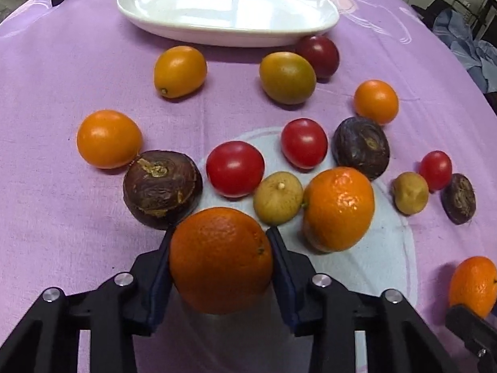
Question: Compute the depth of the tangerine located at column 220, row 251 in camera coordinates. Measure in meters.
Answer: Roughly 0.085 meters

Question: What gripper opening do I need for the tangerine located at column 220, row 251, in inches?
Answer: Roughly 1.6 inches

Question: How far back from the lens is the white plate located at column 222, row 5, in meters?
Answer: Roughly 0.254 meters

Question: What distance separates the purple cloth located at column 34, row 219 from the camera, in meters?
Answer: Roughly 0.120 meters

